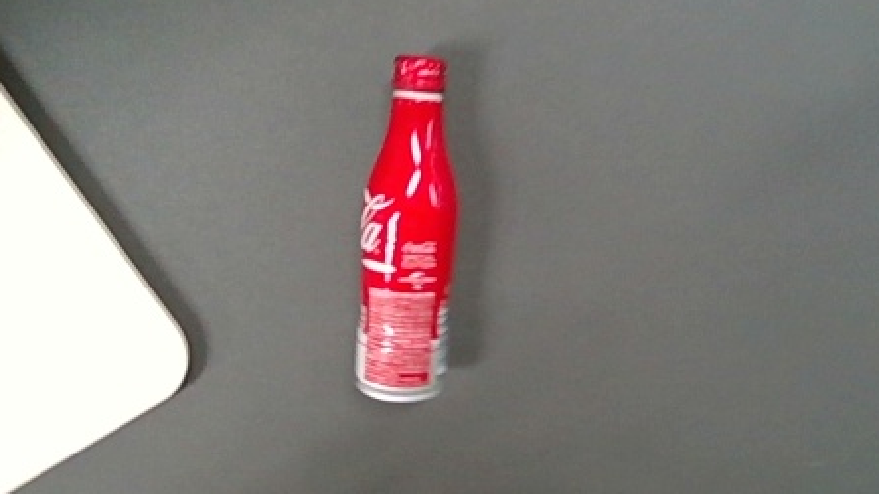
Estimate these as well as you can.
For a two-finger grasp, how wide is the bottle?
0.052 m
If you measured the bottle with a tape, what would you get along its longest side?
0.186 m
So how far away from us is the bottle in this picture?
0.399 m
